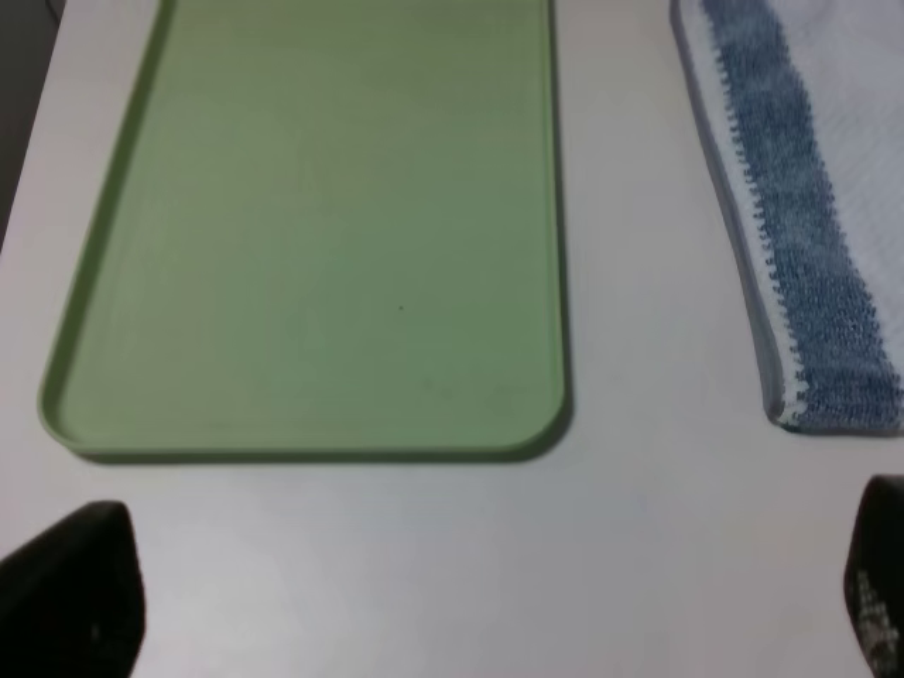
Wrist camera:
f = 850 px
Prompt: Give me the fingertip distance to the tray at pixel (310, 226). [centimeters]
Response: About 37.8 centimeters.

